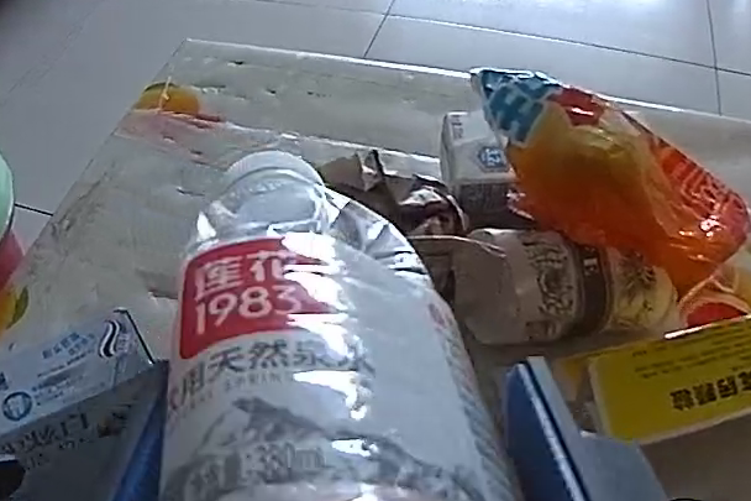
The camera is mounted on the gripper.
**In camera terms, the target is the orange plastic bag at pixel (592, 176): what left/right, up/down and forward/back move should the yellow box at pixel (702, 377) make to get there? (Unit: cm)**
4.1 centimetres to the left / 7.6 centimetres up / 1.8 centimetres forward.

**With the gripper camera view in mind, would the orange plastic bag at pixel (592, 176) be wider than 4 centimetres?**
Yes.

